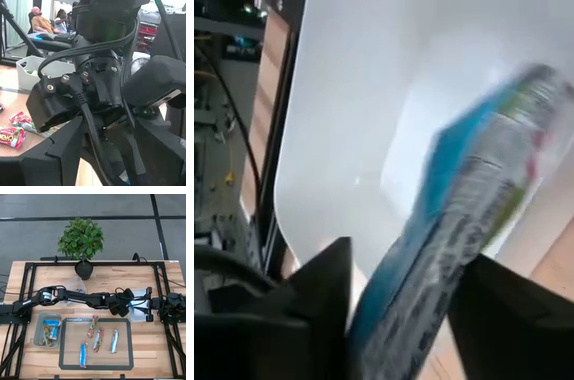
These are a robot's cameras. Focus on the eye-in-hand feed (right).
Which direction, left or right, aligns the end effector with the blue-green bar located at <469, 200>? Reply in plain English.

To line up with the blue-green bar located at <469, 200>, the gripper must shift right.

